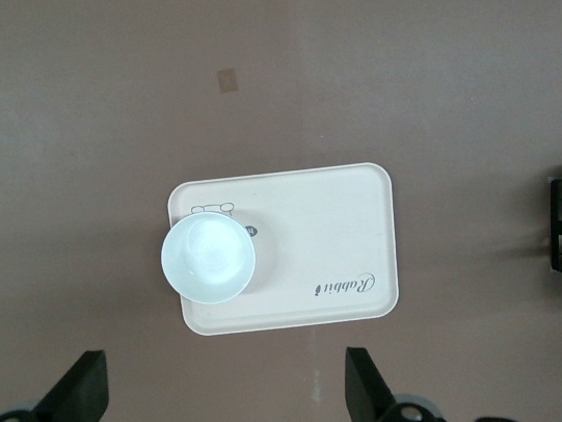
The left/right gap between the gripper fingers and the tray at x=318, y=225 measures 10.0cm right.
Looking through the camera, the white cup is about 55.3cm away.
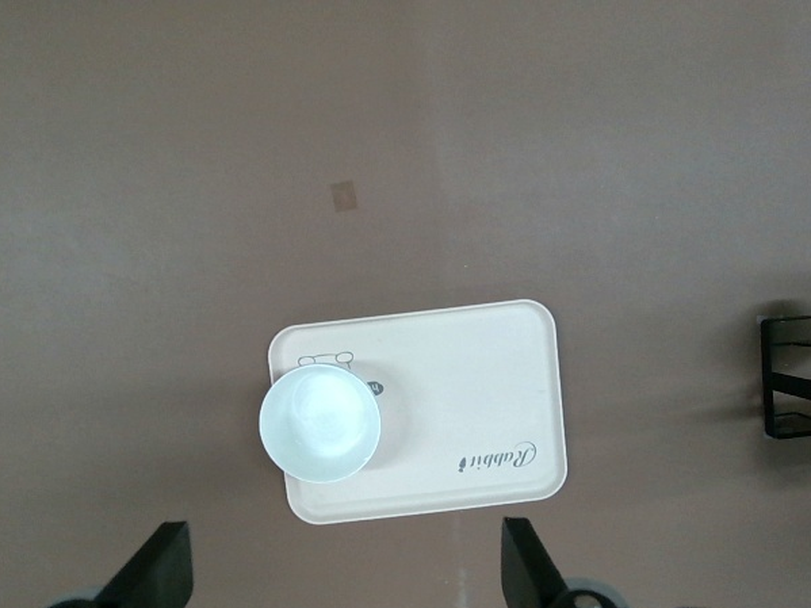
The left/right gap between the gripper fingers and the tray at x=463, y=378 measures 9.8cm right.
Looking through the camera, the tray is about 56.7cm away.
